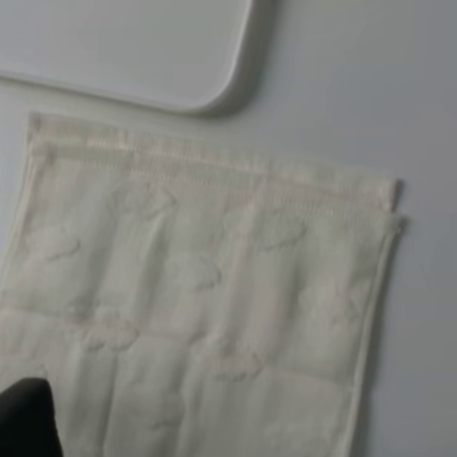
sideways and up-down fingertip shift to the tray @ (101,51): 4.4 inches to the left and 1.2 inches up.
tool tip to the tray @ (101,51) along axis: 13.8 inches.
